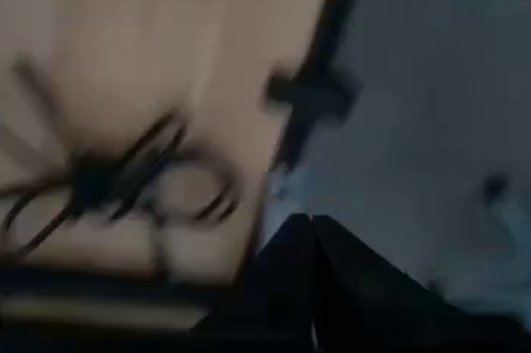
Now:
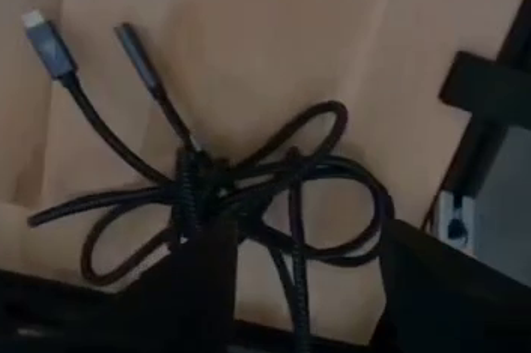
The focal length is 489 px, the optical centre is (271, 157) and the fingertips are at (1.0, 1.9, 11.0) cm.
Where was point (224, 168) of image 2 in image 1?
[107, 163]
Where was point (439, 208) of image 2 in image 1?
[272, 178]
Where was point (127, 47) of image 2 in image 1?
[22, 80]
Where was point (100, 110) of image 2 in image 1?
[4, 125]
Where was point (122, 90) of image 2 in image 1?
[21, 110]
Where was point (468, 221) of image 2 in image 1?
[297, 183]
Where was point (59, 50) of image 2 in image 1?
out of view
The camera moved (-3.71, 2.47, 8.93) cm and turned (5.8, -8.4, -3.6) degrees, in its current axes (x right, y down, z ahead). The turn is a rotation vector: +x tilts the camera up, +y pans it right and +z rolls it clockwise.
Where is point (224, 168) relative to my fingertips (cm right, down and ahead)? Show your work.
In image 1: (107, 163)
Lens distortion: small
Corrected for the turn = (107, 163) rotated by (-5.8, 8.4, 3.6) degrees = (181, 204)
Parallax in x = 181 - 224 = -43 px
Pixels from centre = 181 - 271 = -90 px
Depth = (focal length * move right - pixels from centre * move ahead) / parallax = (489 * (-3.71) - (-90) * 8.93) / (-43) = (-1814.19 - (-803.7)) / (-43) = -1010.49 / (-43) = 23.5 cm
Right of the camera = (x - centre x) * depth / focal length = (224 - 271) * 23.5 / 489 = -2.3 cm
Down from the camera = (y - centre y) * depth / focal length = (168 - 157) * 23.5 / 489 = 0.5 cm
From the fingertips = (right, down, depth) - fingertips = (-2.3, 0.5, 23.5) - (1.0, 1.9, 11.0) = (-3.3, -1.4, 12.5) cm
Between the fingers? no
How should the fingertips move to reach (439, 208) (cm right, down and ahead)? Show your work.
In image 1: (272, 178)
Lens distortion: small
Corrected for the turn = (272, 178) rotated by (-5.8, 8.4, 3.6) degrees = (342, 231)
Parallax in x = 342 - 439 = -97 px
Pixels from centre = 342 - 271 = 71 px
Depth = (focal length * move right - pixels from centre * move ahead) / parallax = (489 * (-3.71) - 71 * 8.93) / (-97) = (-1814.19 - 634.03) / (-97) = -2448.22 / (-97) = 25.2 cm
Right of the camera = (x - centre x) * depth / focal length = (439 - 271) * 25.2 / 489 = 8.7 cm
Down from the camera = (y - centre y) * depth / focal length = (208 - 157) * 25.2 / 489 = 2.6 cm
From the fingertips = (right, down, depth) - fingertips = (8.7, 2.6, 25.2) - (1.0, 1.9, 11.0) = (7.7, 0.7, 14.2) cm
Between the fingers? no
